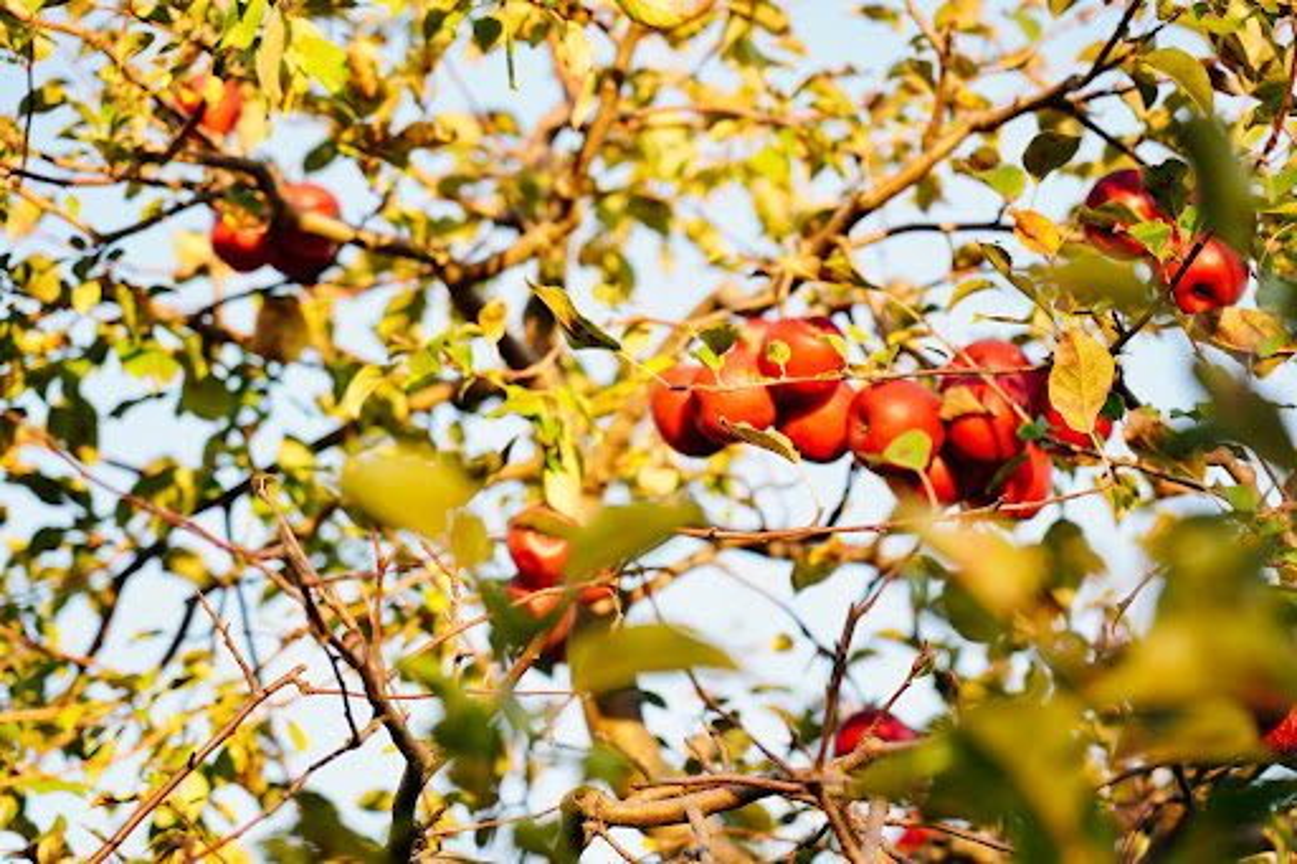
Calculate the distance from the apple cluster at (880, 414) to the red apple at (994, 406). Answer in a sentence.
The apple cluster at (880, 414) and the red apple at (994, 406) are 8 cm apart.
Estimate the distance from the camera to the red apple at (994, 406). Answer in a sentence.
The camera sees the red apple at (994, 406) at a depth of 126 cm.
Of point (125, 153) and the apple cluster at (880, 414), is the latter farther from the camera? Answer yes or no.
no
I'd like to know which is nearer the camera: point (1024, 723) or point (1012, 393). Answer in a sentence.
In the comparison between point (1024, 723) and point (1012, 393), the closer to the camera is point (1024, 723).
